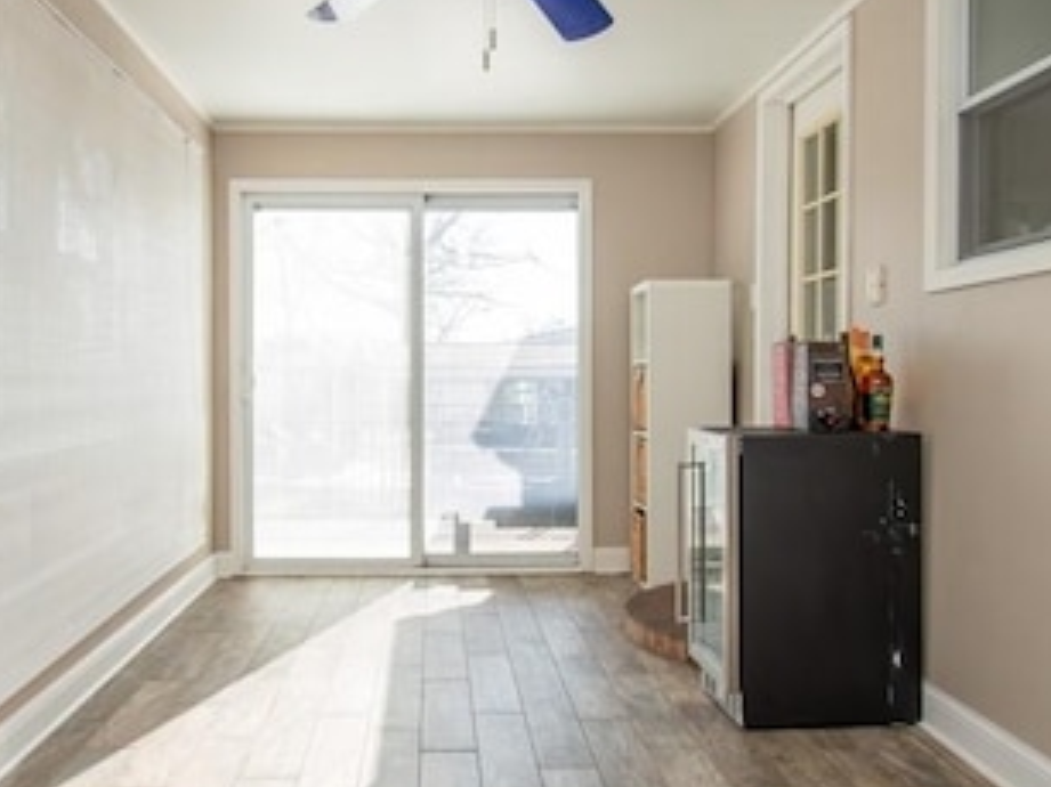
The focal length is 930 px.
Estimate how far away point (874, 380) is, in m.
2.84
